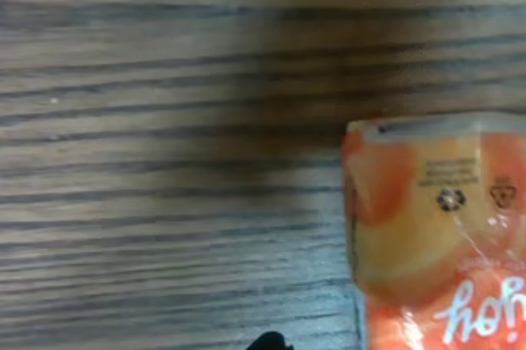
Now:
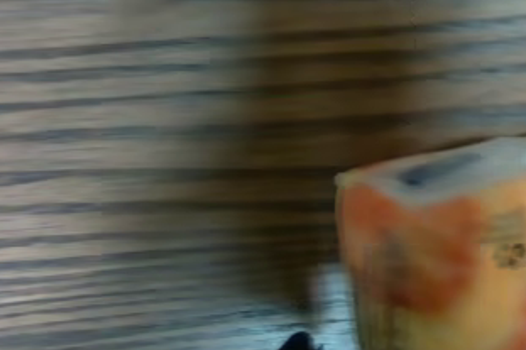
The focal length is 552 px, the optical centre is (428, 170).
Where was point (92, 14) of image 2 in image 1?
[213, 31]
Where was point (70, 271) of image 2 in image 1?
[186, 243]
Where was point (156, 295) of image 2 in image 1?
[256, 264]
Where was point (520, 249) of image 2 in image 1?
moved
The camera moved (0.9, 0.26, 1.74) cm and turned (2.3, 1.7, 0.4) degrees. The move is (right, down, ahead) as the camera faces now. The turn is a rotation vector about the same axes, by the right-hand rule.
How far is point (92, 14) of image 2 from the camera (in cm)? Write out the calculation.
Same point in image 1: (213, 31)
Lens distortion: small
With the camera's turn undone = (213, 31) rotated by (-2.3, -1.7, -0.4) degrees = (195, 54)
Disparity in x = 195 - 92 = 103 px
Pixels from centre = 195 - 428 = -233 px
Depth = (focal length * move right - pixels from centre * move ahead) / disparity = (552 * 0.9 - (-233) * 1.74) / 103 = (496.8 - (-405.42)) / 103 = 902.22 / 103 = 8.8 cm
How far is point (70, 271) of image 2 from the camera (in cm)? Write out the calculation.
Same point in image 1: (186, 243)
Lens distortion: small
With the camera's turn undone = (186, 243) rotated by (-2.3, -1.7, -0.4) degrees = (165, 269)
Disparity in x = 165 - 70 = 95 px
Pixels from centre = 165 - 428 = -263 px
Depth = (focal length * move right - pixels from centre * move ahead) / disparity = (552 * 0.9 - (-263) * 1.74) / 95 = (496.8 - (-457.62)) / 95 = 954.42 / 95 = 10.0 cm
